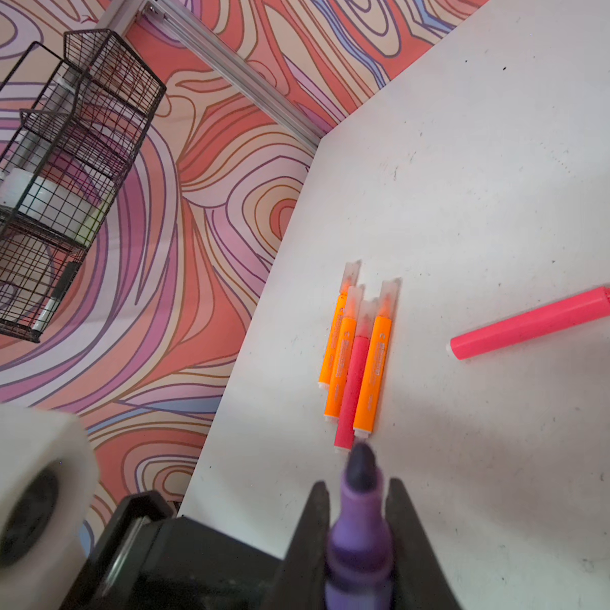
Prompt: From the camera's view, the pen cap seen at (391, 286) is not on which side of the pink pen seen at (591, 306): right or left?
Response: right

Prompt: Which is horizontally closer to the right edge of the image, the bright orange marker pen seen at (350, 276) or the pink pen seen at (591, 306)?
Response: the pink pen

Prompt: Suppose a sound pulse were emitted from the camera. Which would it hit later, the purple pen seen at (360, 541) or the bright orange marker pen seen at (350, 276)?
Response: the bright orange marker pen

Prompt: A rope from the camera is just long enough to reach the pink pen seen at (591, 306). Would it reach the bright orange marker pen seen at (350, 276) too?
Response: no

